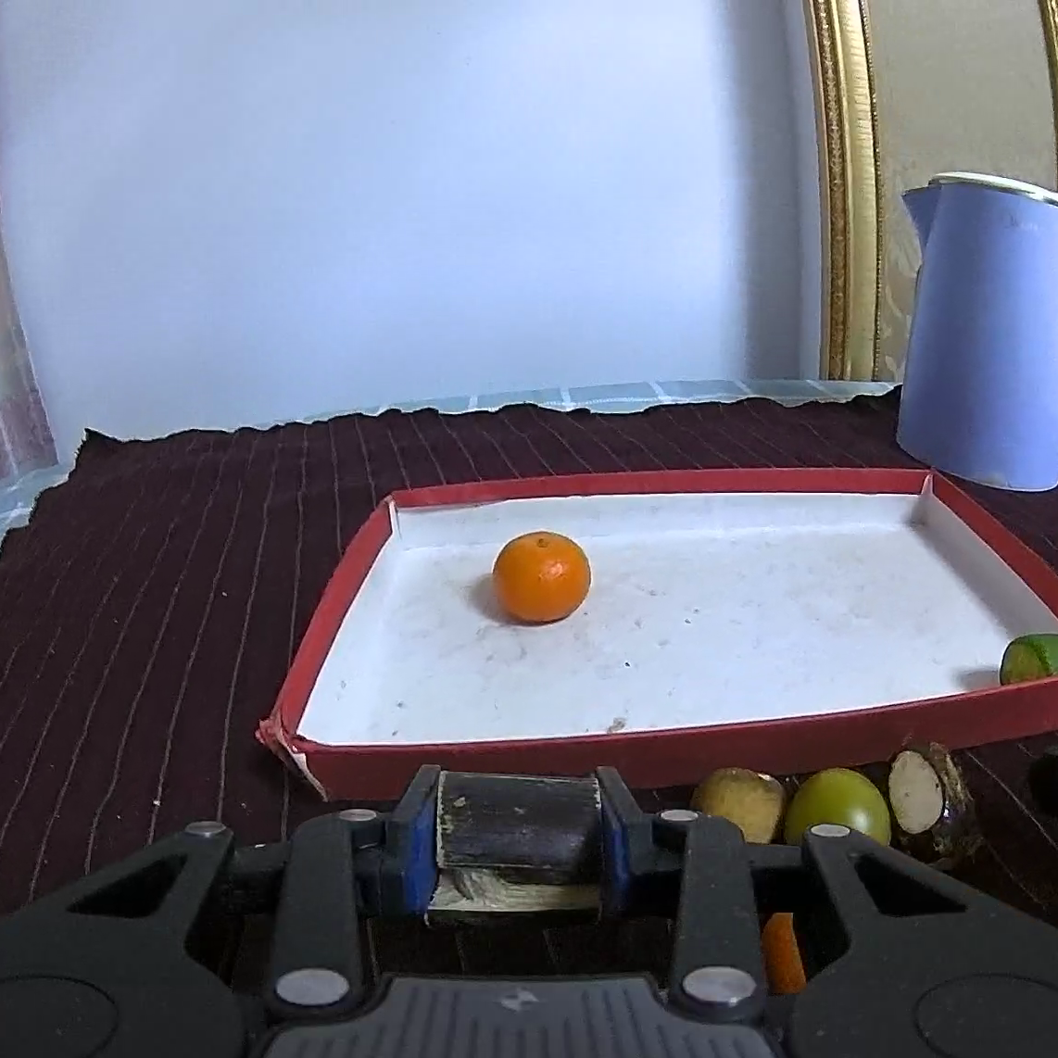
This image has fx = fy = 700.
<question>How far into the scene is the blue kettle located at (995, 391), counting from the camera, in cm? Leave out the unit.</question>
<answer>38.4</answer>
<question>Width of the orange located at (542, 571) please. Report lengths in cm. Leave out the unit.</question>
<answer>4.2</answer>
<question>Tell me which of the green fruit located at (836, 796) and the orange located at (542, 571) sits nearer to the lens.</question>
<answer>green fruit</answer>
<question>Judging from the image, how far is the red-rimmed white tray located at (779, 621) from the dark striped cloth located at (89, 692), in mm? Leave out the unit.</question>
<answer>318</answer>
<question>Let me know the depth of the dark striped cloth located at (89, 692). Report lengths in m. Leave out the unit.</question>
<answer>0.282</answer>
